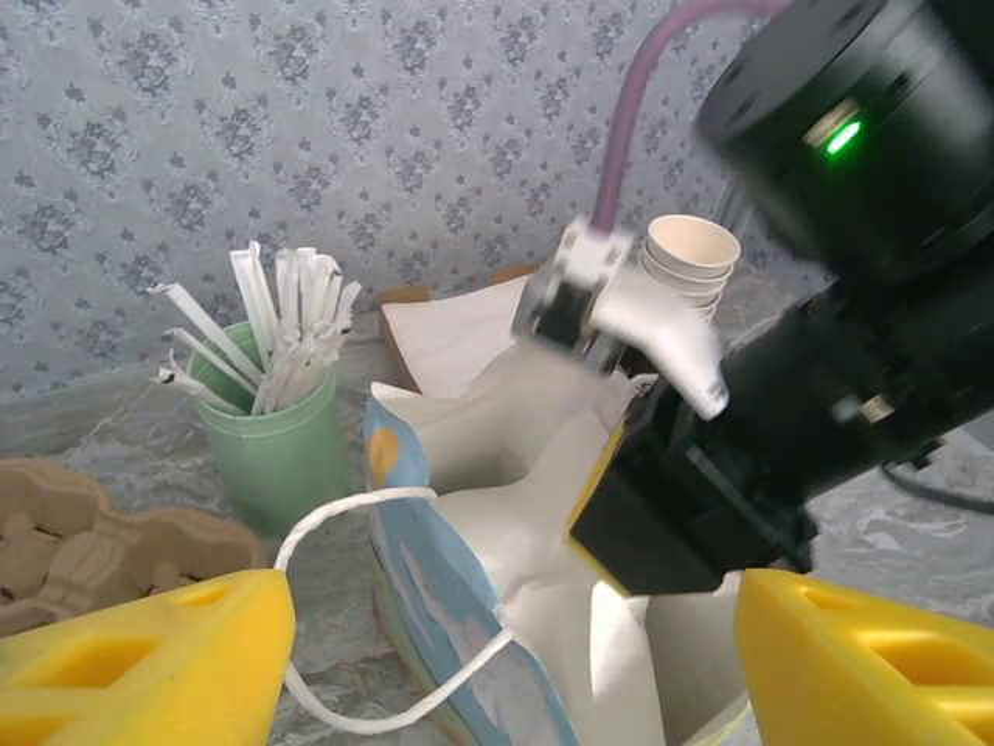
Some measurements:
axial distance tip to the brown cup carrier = 8.8 inches
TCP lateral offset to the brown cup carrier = Left 10.8 inches
